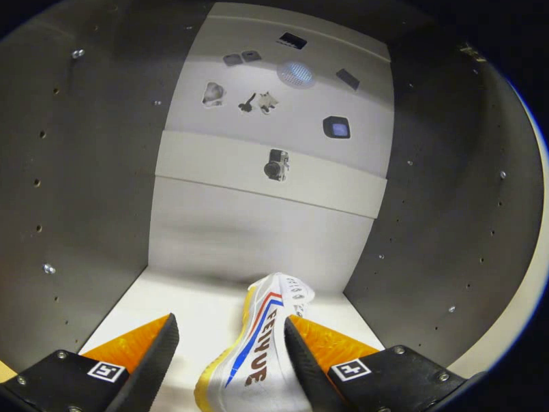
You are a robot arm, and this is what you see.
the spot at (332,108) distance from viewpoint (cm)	31.4
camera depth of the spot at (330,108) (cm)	31.4
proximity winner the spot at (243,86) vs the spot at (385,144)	spot at (243,86)
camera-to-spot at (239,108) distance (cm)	28.8
